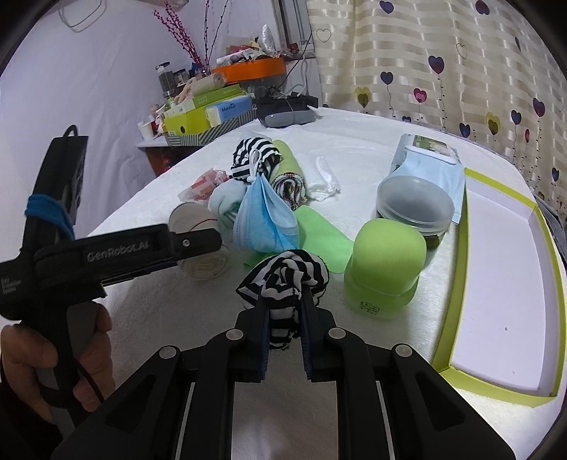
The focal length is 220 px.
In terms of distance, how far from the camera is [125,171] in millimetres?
906

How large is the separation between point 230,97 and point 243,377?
2.457 feet

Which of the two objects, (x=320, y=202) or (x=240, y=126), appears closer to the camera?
(x=320, y=202)

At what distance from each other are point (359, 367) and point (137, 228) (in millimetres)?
114

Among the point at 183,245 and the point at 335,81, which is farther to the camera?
the point at 335,81

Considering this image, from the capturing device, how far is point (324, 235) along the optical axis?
201 mm

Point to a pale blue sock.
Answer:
[222, 202]

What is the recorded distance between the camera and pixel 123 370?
0.131 m

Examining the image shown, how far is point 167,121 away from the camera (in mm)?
571

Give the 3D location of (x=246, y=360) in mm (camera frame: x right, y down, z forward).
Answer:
(-12, 44, 68)

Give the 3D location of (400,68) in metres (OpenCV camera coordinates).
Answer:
(0.369, -0.528, 0.449)

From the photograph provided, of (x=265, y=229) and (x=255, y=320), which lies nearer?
(x=255, y=320)

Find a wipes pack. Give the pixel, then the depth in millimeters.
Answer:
(429, 159), 180 millimeters

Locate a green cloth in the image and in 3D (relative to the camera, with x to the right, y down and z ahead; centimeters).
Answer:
(319, 237), at (3.5, 0.0, 20.0)

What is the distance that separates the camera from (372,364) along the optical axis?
6.5cm

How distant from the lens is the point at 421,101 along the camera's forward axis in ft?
1.628

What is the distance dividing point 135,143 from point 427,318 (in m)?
1.293

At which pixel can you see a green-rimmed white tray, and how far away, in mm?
(457,311), 109 mm

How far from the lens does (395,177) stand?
17.2cm

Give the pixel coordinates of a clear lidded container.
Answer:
[415,202]

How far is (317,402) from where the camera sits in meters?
0.111

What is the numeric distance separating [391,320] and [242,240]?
0.132 m

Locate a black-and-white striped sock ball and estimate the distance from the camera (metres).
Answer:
(284, 276), 0.117 metres
